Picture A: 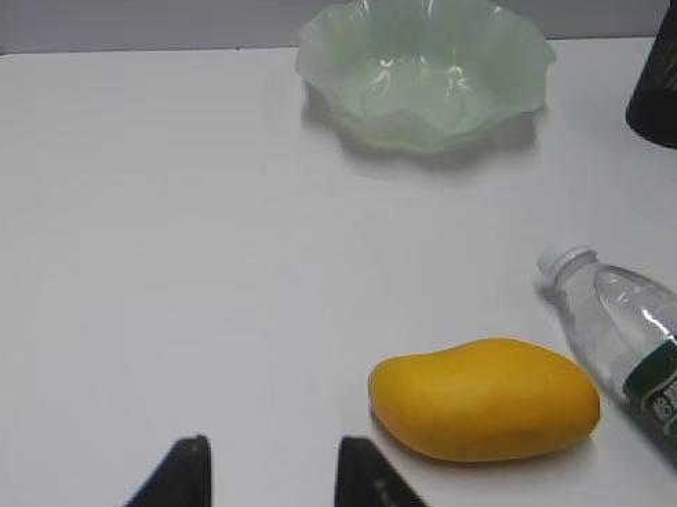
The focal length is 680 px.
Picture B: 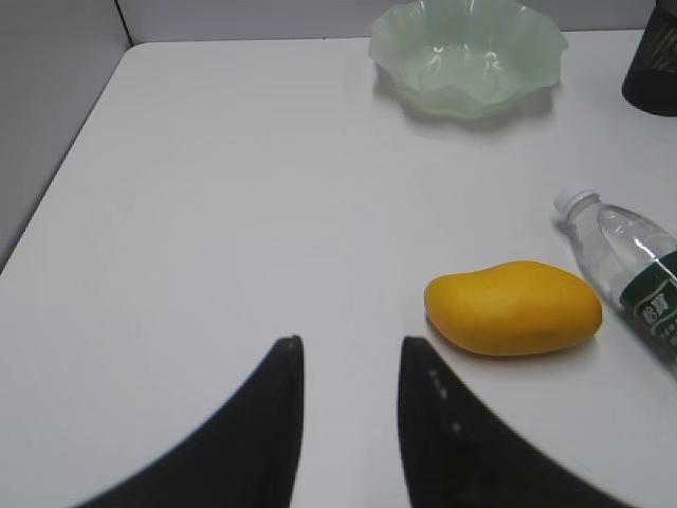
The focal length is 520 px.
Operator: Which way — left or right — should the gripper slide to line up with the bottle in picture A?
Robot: right
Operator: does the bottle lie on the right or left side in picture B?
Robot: right
